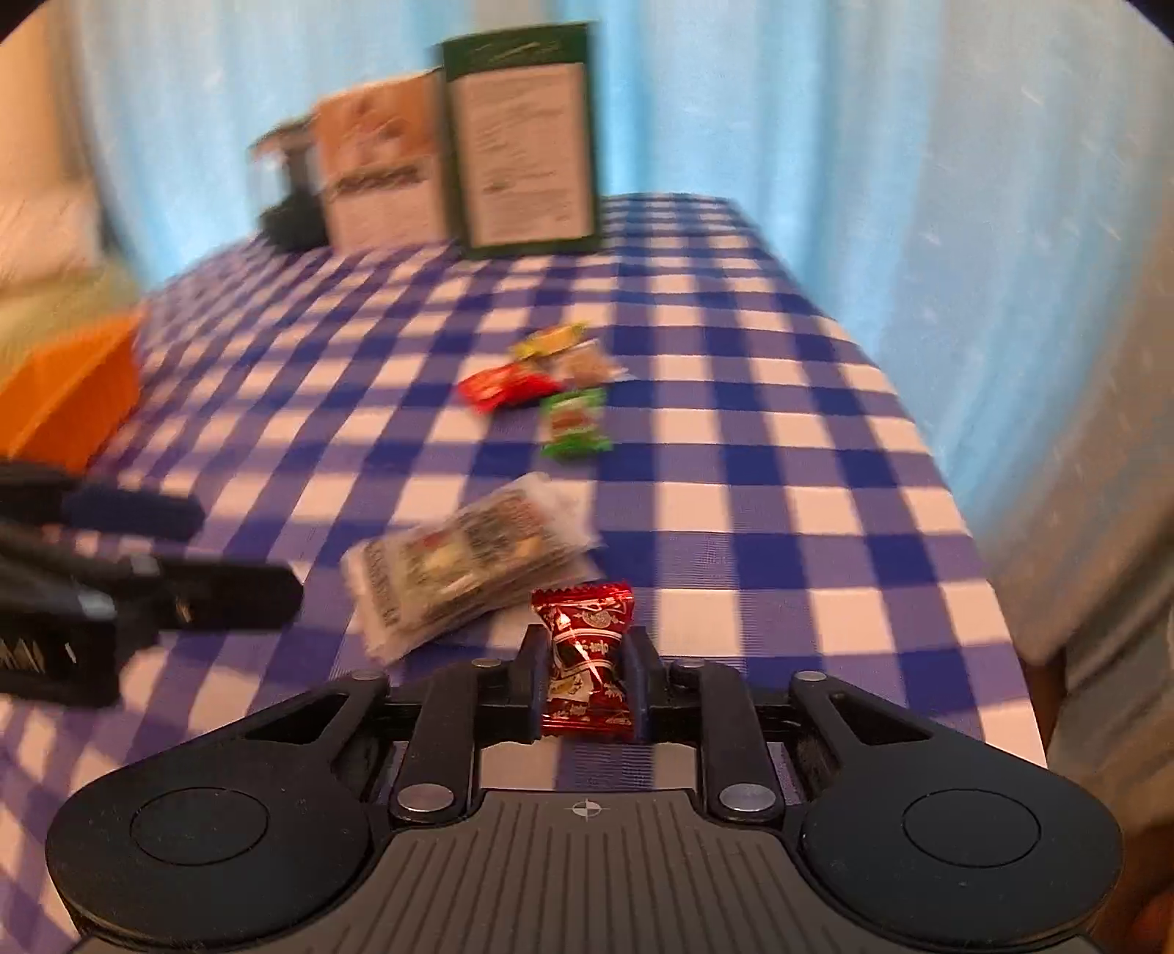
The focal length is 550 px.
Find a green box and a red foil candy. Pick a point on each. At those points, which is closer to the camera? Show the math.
Green box: at (519, 117), depth: about 34.7 cm
Red foil candy: at (588, 617), depth: about 14.6 cm
Comparison: 14.6 < 34.7
Closer to the camera: red foil candy
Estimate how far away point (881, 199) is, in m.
0.553
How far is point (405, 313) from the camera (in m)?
0.370
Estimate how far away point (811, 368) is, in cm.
29.5
